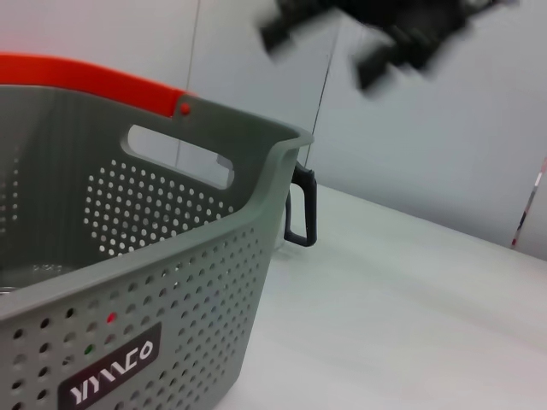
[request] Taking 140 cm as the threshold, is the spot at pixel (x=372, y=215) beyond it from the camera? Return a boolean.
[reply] false
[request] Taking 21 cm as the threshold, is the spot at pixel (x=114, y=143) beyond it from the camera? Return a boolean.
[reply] true
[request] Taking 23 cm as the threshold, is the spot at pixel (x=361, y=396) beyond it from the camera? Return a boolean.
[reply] true
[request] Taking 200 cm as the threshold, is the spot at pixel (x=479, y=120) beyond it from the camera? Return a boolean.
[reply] false
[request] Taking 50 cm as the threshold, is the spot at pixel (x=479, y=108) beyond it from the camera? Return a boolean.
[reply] true
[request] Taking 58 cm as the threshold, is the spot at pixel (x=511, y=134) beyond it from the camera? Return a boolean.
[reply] true
